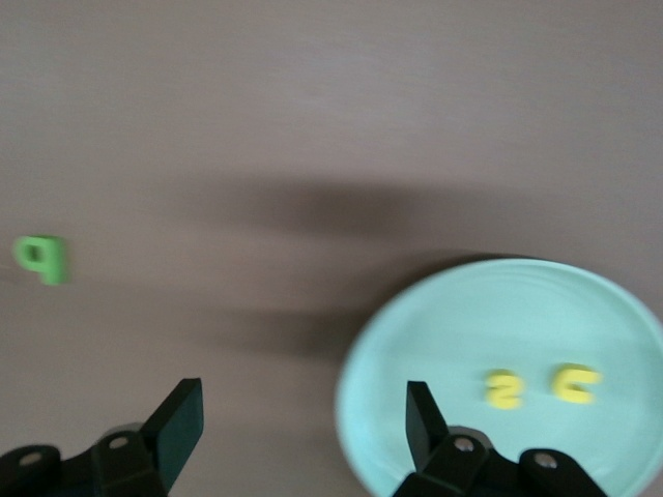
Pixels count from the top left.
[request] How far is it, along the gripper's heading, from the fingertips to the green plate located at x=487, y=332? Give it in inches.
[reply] Roughly 3.4in ahead of the tips.
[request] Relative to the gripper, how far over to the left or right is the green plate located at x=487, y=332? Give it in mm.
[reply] Should be 108mm to the right.
